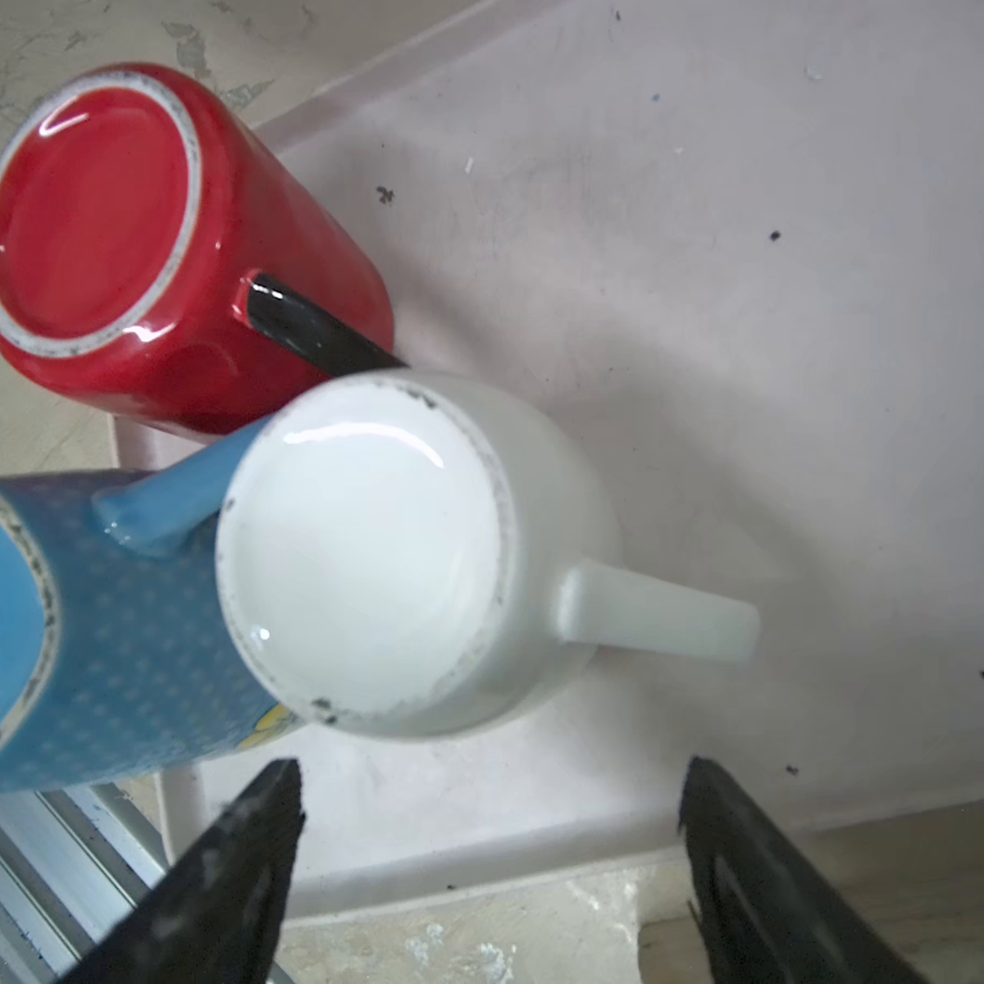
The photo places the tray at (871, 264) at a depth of 16.9 cm.
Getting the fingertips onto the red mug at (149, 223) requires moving 7.9 cm to the left, 8.0 cm up and 8.1 cm forward.
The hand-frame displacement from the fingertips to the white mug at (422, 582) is 1.0 cm to the left, 3.7 cm up and 0.7 cm forward.
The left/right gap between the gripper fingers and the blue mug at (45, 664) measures 7.8 cm to the left.
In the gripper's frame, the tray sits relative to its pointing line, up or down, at 6.8 cm up.
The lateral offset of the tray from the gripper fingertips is 11.8 cm to the right.
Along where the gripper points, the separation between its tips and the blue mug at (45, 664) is 1.4 cm.
